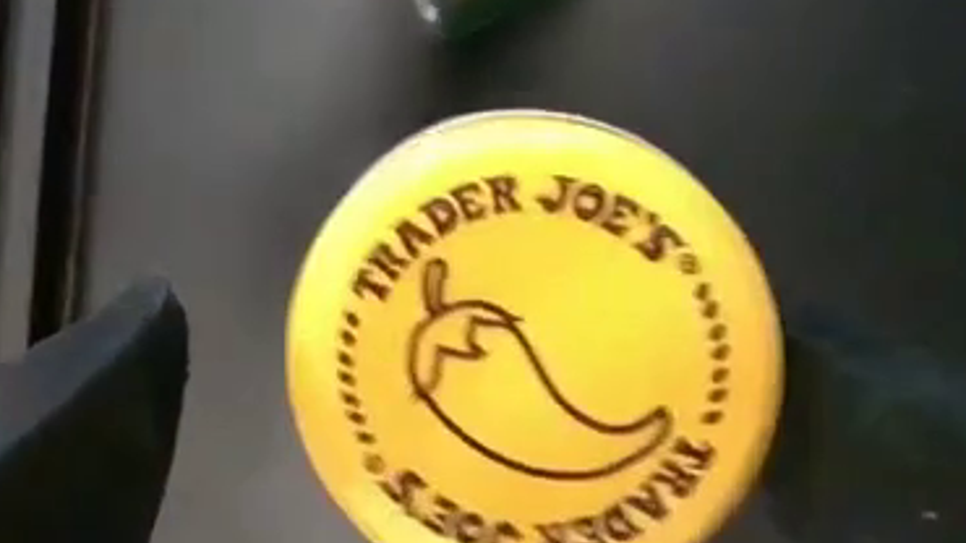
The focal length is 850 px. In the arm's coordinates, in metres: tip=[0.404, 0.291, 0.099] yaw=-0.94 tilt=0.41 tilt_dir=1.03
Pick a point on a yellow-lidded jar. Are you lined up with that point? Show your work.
Yellow-lidded jar: pixel (536, 356)
Going straight down, the gripper lands at: (443, 320)
Offset right in the picture ≈ 0.010 m
Offset up in the picture ≈ 0.002 m
Picture right, in the arm's axes = (cos(yaw), sin(yaw)) = (cos(-0.94), sin(-0.94)) = (0.590, -0.808)
Picture up, in the arm's axes = (-sin(yaw), cos(yaw)) = (0.808, 0.590)
Move = offset right × picture right + offset up × picture up = 0.010 × (0.590, -0.808) + 0.002 × (0.808, 0.590) = (0.008, -0.007) m
Goal = tip + move = (0.404, 0.291) + (0.008, -0.007) = (0.412, 0.284) m
Length of the move = √(0.008² + (-0.007)²) = 0.011 m
Lined up (within 0.02 m)? 0.011 < 0.02, so yes
